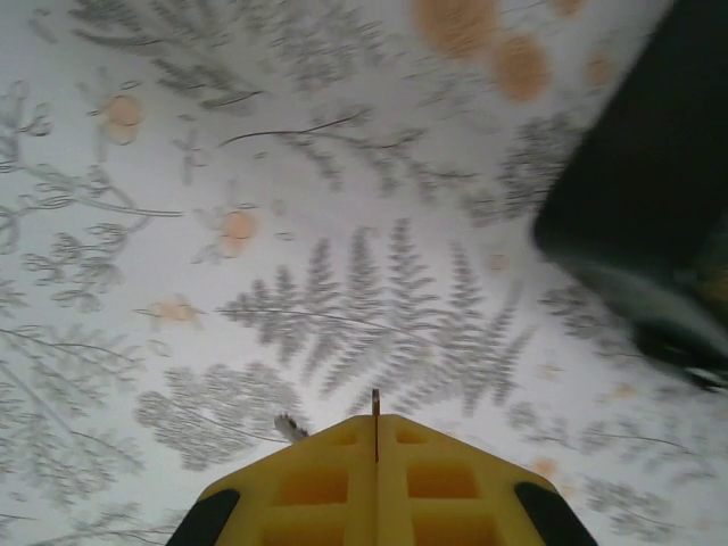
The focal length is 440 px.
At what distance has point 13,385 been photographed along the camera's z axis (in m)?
0.172

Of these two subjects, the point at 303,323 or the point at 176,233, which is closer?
the point at 176,233

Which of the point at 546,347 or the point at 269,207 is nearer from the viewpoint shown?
the point at 269,207

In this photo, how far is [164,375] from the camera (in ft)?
0.616

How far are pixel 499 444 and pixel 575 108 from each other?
183mm

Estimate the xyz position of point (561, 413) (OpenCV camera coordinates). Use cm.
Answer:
(11.3, 8.2, 25.8)

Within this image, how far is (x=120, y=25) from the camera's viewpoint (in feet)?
0.510

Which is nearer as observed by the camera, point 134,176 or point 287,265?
point 134,176

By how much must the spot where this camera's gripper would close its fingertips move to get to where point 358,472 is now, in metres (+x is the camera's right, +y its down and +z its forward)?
(-0.003, -0.004, -0.026)

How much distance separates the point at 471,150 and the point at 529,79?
0.043 m

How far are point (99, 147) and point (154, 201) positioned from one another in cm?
2.6

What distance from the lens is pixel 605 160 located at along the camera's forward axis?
198mm

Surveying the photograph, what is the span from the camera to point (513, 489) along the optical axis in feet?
0.201

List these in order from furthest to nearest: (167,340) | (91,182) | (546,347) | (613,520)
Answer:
1. (613,520)
2. (546,347)
3. (167,340)
4. (91,182)

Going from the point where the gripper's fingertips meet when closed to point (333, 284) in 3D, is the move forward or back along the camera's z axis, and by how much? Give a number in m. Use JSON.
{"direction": "forward", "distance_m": 0.106}

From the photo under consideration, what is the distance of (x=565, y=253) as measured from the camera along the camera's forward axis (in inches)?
8.01

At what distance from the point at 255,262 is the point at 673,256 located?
0.156m

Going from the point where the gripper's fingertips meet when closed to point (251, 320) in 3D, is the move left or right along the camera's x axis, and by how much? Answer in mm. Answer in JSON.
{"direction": "left", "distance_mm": 52}

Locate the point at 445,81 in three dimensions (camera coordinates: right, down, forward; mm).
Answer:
(34, -84, 193)

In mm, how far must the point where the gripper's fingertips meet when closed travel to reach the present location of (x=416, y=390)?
136

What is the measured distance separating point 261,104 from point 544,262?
158 millimetres

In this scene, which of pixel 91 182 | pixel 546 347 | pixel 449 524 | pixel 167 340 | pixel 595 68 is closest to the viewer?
pixel 449 524

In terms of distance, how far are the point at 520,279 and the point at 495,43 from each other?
11.2 cm

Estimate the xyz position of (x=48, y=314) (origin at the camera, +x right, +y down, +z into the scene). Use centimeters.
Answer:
(-12.4, 1.6, 17.0)

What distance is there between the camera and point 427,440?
7.7cm

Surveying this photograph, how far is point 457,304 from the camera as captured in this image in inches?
8.69

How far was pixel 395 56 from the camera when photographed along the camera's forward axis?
0.607 feet
